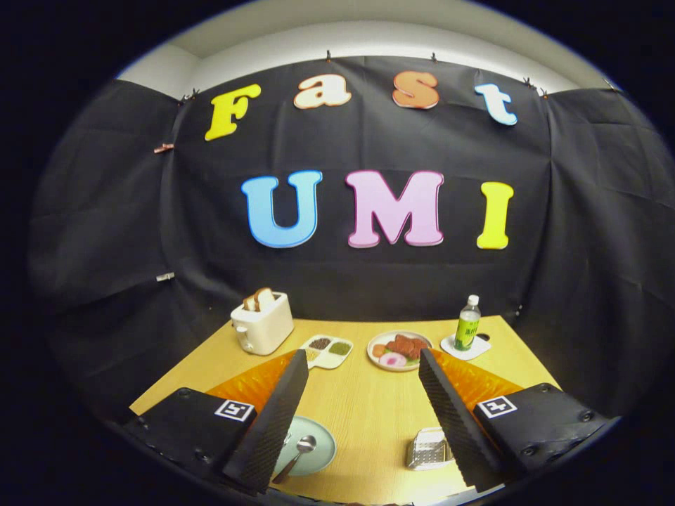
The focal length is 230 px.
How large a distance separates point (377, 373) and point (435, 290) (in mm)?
492

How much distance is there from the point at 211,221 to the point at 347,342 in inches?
33.22

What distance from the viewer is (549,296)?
70.4cm

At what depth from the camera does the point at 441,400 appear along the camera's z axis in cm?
8.1

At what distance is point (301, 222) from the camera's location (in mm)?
903

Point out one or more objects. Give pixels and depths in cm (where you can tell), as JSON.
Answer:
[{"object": "plate", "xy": [320, 449]}, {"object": "table", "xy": [365, 414], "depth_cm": 39.8}, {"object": "wire holder", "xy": [427, 449]}]

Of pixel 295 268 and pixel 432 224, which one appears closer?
pixel 432 224

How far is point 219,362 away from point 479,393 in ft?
2.62

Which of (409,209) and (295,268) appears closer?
(409,209)

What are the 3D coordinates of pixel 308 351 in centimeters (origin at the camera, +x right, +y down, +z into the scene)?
(-10.3, 36.2, 68.3)

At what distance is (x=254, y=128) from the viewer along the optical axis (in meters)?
0.84

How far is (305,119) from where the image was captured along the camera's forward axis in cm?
80.6

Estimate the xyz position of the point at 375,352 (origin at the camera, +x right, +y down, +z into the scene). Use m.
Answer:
(0.112, 0.354, 0.647)

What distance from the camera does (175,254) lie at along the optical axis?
98.2 cm

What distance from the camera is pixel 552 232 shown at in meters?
0.71

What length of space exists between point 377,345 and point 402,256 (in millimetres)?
401

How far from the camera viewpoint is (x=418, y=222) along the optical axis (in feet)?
2.75
